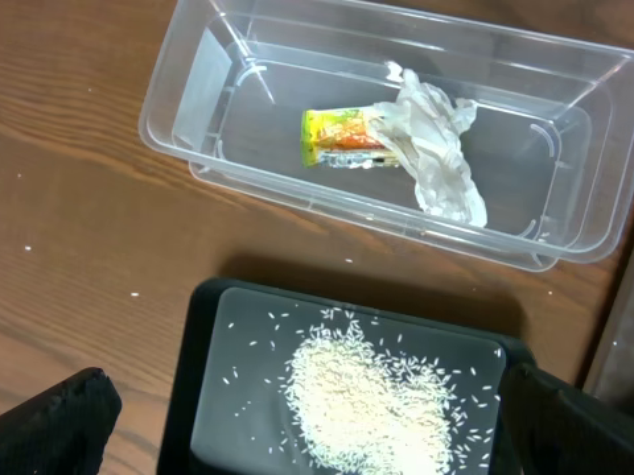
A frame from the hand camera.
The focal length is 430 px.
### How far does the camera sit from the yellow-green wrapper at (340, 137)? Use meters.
0.358 m.

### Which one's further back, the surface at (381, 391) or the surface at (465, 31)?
The surface at (381, 391).

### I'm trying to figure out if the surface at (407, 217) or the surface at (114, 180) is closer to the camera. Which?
The surface at (407, 217).

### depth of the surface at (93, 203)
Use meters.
0.424 m.

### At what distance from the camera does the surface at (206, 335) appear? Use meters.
0.383 m.

